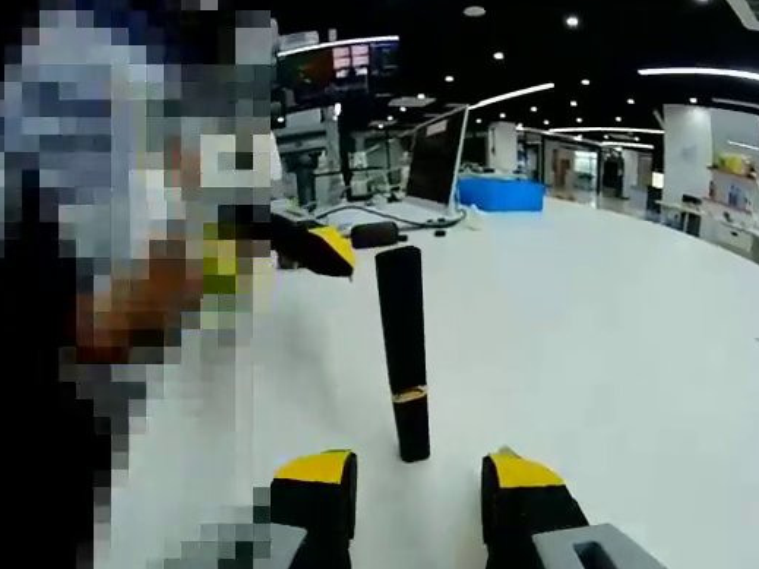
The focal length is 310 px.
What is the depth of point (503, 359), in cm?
22.1
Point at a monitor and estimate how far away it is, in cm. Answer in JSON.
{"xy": [435, 157], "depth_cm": 70.6}
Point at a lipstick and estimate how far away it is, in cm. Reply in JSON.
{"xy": [404, 354], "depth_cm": 11.5}
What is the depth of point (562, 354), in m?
0.219
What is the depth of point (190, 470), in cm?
12.3
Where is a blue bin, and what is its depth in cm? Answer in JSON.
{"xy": [499, 192], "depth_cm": 81.9}
